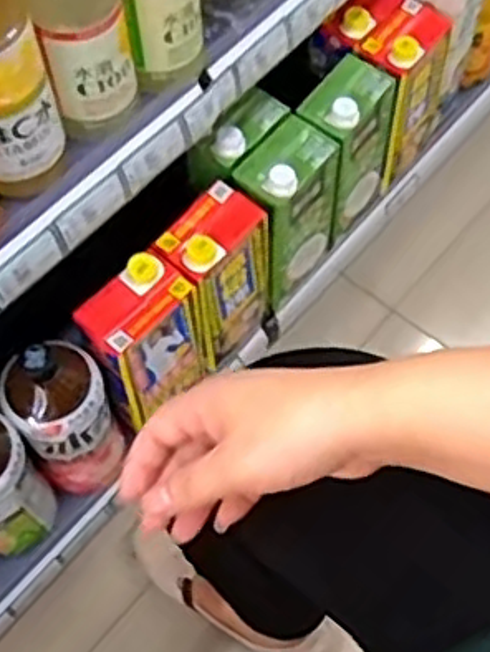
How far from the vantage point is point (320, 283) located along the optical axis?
1092 millimetres

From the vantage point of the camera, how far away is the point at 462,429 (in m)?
0.39

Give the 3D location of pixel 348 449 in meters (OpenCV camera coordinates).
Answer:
(0.047, 0.056, 0.411)

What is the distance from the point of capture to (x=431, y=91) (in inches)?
39.15

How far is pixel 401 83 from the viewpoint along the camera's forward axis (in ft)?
3.01

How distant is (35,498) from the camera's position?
32.41 inches

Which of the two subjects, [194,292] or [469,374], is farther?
[194,292]

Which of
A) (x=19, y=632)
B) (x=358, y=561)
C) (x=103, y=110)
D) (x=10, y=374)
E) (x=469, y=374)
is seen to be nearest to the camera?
(x=469, y=374)

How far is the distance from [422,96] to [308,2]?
263 mm

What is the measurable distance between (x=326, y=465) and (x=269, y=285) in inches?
20.52

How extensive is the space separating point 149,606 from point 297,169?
470mm

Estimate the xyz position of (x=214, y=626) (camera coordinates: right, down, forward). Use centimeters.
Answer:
(-3.1, 30.6, 93.3)

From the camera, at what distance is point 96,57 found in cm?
61.3

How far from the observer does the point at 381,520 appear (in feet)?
1.74

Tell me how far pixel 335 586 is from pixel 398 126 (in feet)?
1.89

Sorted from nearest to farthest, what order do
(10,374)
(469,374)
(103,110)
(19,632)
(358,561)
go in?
(469,374), (358,561), (103,110), (10,374), (19,632)

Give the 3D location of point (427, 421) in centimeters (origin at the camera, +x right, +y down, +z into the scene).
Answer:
(8.0, 4.2, 39.7)

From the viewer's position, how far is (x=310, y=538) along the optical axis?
1.760 feet

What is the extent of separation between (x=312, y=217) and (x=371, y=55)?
170 mm

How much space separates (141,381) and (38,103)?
11.93 inches

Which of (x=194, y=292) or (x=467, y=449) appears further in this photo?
(x=194, y=292)

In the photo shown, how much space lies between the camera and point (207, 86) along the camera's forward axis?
2.337 ft

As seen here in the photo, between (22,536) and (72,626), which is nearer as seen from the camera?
(22,536)
